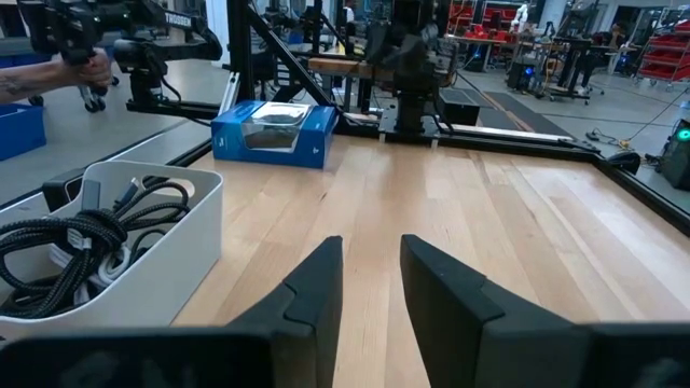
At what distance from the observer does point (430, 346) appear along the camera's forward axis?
3.23 inches

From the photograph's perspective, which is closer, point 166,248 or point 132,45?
point 166,248

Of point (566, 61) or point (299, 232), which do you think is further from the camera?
point (566, 61)

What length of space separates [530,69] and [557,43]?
40.8 cm

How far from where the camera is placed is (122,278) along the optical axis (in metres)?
0.205

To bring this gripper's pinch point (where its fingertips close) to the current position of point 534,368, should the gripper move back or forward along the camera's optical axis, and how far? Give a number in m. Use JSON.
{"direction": "back", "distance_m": 0.063}

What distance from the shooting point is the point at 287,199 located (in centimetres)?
47.4

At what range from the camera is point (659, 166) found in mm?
2908

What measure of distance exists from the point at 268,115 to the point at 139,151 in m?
2.320

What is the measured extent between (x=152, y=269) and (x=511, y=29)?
5.340m

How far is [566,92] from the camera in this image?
4521 mm

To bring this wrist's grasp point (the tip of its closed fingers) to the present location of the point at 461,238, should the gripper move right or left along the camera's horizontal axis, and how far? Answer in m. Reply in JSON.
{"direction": "right", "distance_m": 0.133}

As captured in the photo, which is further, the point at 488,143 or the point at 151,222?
the point at 488,143

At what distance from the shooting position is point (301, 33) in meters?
2.440

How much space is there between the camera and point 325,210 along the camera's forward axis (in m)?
0.455

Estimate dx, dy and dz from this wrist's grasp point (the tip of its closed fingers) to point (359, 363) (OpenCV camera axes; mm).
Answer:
(2, 113, 161)

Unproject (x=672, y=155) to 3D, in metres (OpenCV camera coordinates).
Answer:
(2.656, -0.312, 2.797)

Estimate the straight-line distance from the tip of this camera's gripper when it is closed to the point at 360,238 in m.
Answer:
0.300

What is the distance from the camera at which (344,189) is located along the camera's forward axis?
51.7cm

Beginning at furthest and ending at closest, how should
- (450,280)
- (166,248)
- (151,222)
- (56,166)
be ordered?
(56,166), (151,222), (166,248), (450,280)

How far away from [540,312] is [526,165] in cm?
67.2

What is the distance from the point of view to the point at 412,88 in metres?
0.698

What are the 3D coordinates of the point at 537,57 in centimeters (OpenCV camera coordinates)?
(254.8, -179.7, 455.5)

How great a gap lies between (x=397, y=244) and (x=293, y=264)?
122 mm

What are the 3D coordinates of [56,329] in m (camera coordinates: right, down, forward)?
(-0.154, 0.072, 0.185)

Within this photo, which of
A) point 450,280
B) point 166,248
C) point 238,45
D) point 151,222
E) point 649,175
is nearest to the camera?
point 450,280

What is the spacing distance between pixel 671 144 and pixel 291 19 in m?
3.168
